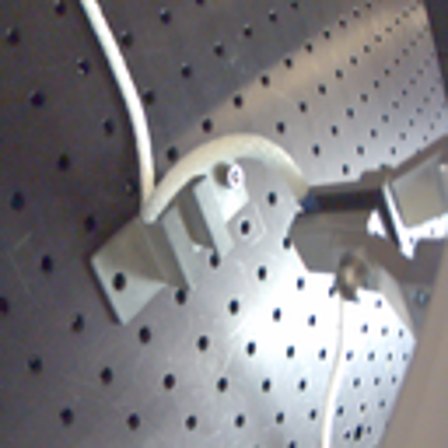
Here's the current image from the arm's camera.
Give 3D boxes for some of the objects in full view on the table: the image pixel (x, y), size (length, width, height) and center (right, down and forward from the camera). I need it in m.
- gray metal bracket: [141, 260]; [0.053, 0.031, 0.028]; [-0.027, 0.010, 0.159] m

